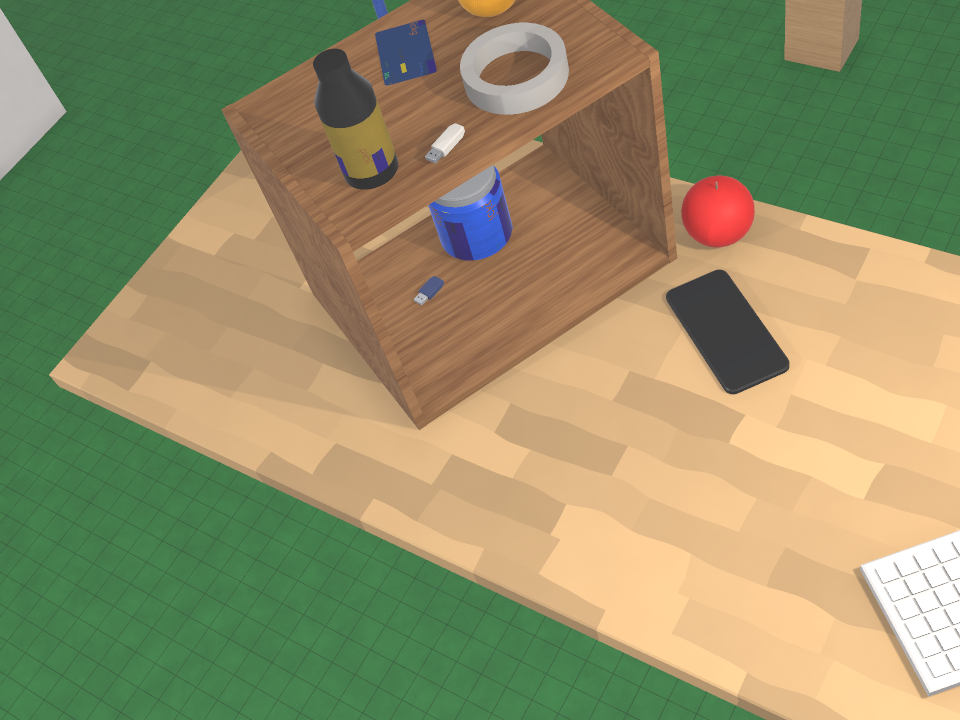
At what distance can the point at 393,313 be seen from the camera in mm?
1388

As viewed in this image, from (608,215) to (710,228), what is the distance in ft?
0.47

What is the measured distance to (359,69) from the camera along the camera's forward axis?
1.19m

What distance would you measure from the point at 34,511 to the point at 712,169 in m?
1.64

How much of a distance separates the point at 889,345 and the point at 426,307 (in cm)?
51.9

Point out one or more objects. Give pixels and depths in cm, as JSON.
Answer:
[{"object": "jar", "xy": [473, 217], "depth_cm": 134.4}, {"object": "bottle", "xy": [353, 122], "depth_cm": 102.4}]

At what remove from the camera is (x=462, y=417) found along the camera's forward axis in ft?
4.26

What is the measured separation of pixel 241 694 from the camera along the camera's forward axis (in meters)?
2.12

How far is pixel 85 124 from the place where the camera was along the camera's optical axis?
315.5 cm

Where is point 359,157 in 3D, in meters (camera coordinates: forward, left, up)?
(1.056, 0.109, 0.183)

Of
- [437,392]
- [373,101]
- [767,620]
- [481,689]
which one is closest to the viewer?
[373,101]

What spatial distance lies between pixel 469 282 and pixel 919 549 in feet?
1.91

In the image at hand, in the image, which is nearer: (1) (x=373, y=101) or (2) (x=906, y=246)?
(1) (x=373, y=101)

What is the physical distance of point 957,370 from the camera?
121.1 centimetres

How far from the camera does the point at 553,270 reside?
1.38 metres

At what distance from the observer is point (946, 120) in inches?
101.33

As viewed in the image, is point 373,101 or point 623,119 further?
point 623,119

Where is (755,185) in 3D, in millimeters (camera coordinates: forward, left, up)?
(2573, -605, 383)
